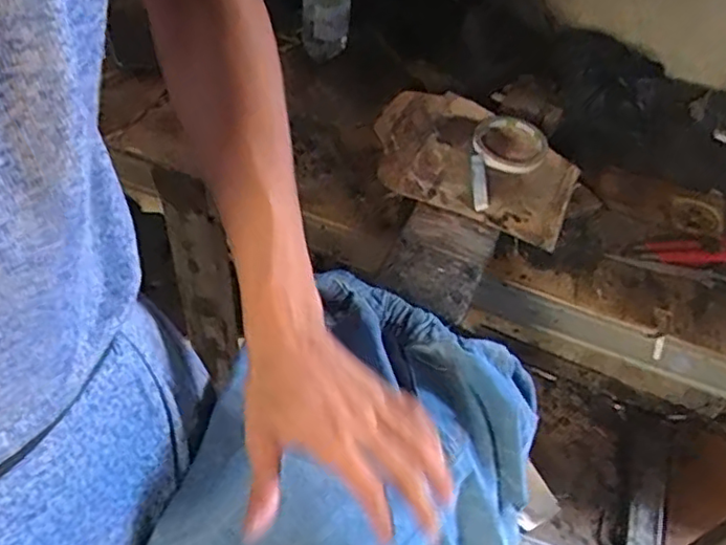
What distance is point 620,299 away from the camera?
0.68m

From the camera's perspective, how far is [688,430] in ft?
4.49

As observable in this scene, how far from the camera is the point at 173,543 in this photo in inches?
17.99

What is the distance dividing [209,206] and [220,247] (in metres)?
0.13

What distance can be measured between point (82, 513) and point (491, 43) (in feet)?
2.48

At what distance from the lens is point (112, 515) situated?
409mm

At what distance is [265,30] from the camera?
1.461 feet

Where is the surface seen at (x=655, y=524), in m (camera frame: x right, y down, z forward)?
(0.588, 0.507, 1.267)

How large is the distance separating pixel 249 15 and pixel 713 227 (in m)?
0.59

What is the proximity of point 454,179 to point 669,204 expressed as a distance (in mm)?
278

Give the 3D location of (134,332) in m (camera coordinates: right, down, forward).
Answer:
(-0.145, 0.039, 0.422)

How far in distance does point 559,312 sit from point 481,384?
0.22m

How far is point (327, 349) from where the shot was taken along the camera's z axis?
464 mm

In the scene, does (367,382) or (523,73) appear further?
(523,73)

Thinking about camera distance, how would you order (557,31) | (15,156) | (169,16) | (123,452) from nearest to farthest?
(15,156) < (123,452) < (169,16) < (557,31)

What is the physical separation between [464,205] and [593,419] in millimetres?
929

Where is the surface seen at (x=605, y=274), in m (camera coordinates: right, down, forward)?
(0.266, 0.002, 0.702)

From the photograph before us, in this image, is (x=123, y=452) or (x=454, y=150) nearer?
(x=123, y=452)

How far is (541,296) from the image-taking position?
0.70m

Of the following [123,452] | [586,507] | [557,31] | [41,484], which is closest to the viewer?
[41,484]

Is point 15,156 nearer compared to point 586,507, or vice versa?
point 15,156

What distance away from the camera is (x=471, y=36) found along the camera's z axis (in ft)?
2.96

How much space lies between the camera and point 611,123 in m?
0.81
